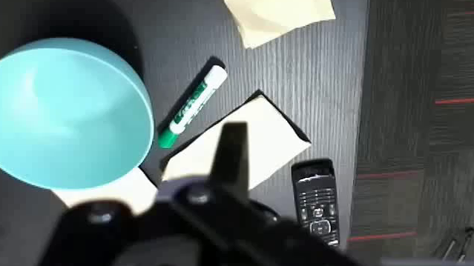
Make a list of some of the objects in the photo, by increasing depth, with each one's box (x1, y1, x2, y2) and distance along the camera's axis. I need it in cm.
- green whiteboard marker: [158, 65, 228, 149]; 58.1 cm
- beige cloth: [53, 96, 310, 215]; 66.0 cm
- black remote control: [292, 159, 339, 246]; 68.7 cm

